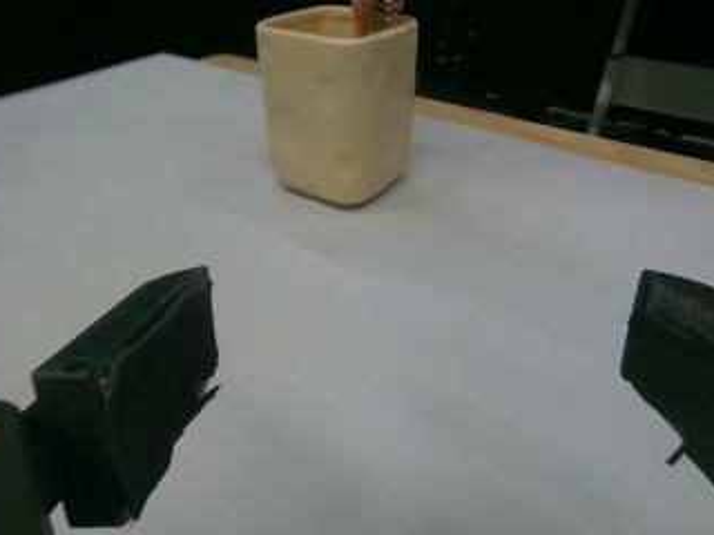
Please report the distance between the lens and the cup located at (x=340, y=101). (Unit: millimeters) 282 millimeters
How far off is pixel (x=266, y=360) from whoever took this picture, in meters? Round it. 0.23 meters
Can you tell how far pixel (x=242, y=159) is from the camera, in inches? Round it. 16 inches
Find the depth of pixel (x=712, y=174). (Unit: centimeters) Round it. 41 centimeters
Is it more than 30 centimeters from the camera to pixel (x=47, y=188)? yes
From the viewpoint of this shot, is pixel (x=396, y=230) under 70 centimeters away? yes
